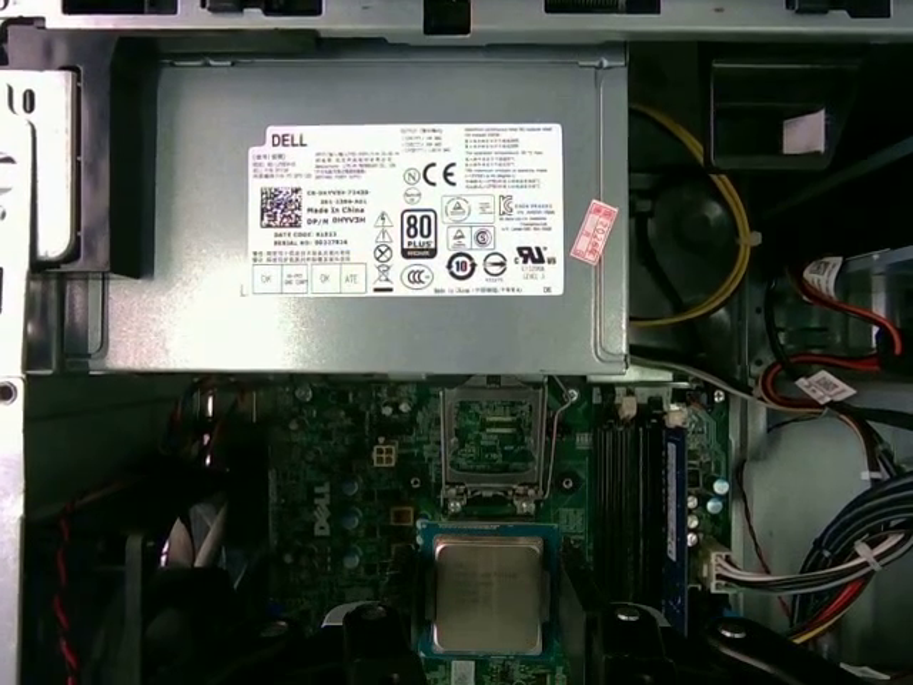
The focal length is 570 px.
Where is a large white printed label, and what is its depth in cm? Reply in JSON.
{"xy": [412, 209], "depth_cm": 13.9}
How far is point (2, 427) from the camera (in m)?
0.123
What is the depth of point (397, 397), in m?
0.280
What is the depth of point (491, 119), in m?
0.139
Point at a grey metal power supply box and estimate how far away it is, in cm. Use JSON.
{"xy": [385, 314], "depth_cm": 13.8}
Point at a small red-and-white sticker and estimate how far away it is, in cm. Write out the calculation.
Pixel: (592, 233)
Opposite edges: (583, 262), (607, 204)
Apparent size = √((607 − 583)² + (262 − 204)²) = 63 px
Physical size ≈ 1.6 cm
Depth = focal length × physical size ÷ apparent size = 570 × 1.6 ÷ 63 = 14.5 cm
